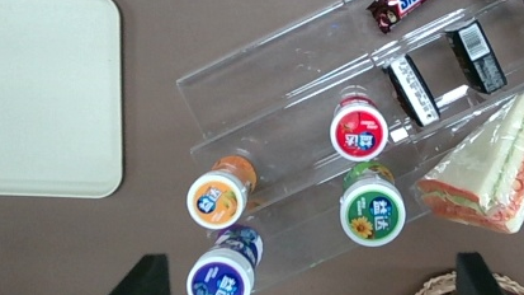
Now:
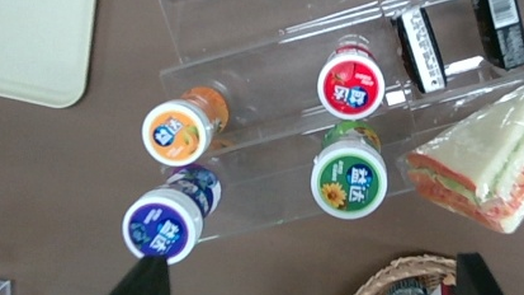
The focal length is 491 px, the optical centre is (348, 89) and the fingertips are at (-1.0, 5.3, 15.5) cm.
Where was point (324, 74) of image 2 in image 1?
[334, 126]
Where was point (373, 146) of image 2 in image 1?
[387, 180]
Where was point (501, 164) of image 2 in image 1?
[497, 175]
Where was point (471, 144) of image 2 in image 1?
[469, 162]
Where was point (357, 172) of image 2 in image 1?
[378, 204]
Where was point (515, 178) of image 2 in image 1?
[511, 185]
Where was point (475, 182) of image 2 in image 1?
[477, 194]
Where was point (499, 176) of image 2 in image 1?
[496, 185]
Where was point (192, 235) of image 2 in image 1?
[247, 285]
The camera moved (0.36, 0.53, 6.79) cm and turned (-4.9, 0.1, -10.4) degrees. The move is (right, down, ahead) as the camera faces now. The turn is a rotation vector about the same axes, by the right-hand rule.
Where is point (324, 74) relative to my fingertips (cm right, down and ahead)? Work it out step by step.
Same point in image 1: (334, 126)
Lens distortion: small
Corrected for the turn = (334, 126) rotated by (4.9, -0.1, 10.4) degrees = (331, 81)
Parallax in x = 331 - 324 = 7 px, too small to triangulate
Estimated depth ≈ 40.0 cm
Right of the camera = (x - centre x) * depth / focal length = (324 - 348) * 40.0 / 491 = -2.0 cm
Down from the camera = (y - centre y) * depth / focal length = (74 - 89) * 40.0 / 491 = -1.2 cm
From the fingertips = (right, down, depth) - fingertips = (-2.0, -1.2, 40.0) - (-1.0, 5.3, 15.5) = (-1.0, -6.5, 24.5) cm
Is that point where the fingertips would close? no
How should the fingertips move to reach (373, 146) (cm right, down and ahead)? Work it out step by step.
Same point in image 1: (387, 180)
Lens distortion: small
Corrected for the turn = (387, 180) rotated by (4.9, -0.1, 10.4) degrees = (373, 143)
Parallax in y = 143 - 146 = -3 px, too small to triangulate
Estimated depth ≈ 38.1 cm
Right of the camera = (x - centre x) * depth / focal length = (373 - 348) * 38.1 / 491 = 1.9 cm
Down from the camera = (y - centre y) * depth / focal length = (146 - 89) * 38.1 / 491 = 4.4 cm
From the fingertips = (right, down, depth) - fingertips = (1.9, 4.4, 38.1) - (-1.0, 5.3, 15.5) = (2.9, -0.9, 22.6) cm
Is that point where the fingertips would close? no
